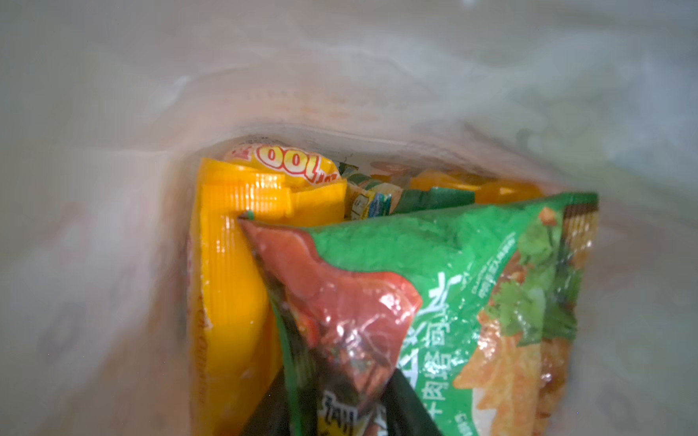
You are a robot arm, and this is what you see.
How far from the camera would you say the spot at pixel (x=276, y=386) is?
7.6 cm
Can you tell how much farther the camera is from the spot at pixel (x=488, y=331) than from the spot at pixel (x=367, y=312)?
2.3 cm
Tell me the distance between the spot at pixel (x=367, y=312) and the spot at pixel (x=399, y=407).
2.5 cm
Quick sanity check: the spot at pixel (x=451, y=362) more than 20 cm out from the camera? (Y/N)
N
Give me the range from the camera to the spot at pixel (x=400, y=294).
7.7 cm
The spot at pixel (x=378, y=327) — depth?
7.5 cm
